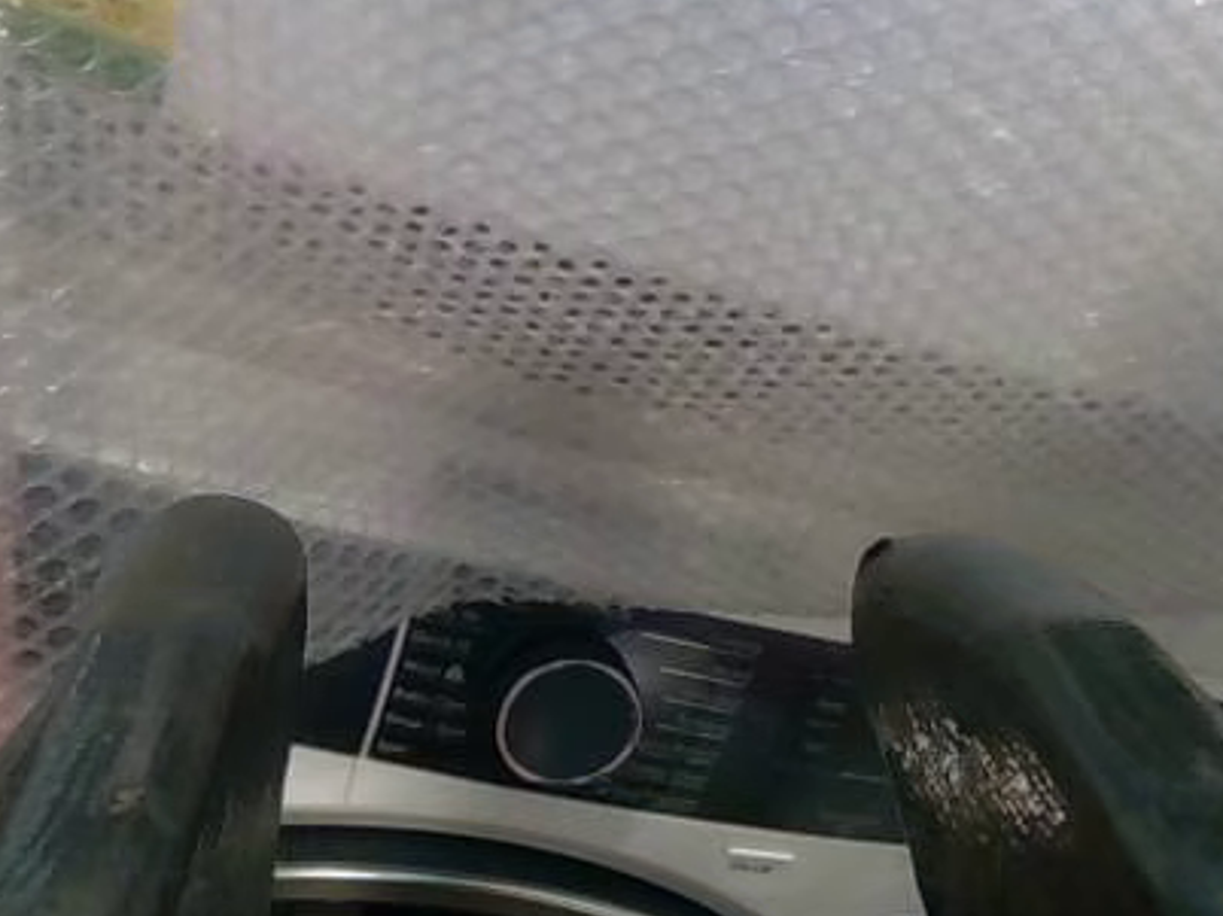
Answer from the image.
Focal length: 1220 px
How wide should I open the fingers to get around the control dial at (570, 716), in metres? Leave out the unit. 0.048
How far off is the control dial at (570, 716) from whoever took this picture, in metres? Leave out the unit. 0.408
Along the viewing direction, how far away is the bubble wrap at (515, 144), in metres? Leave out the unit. 0.263
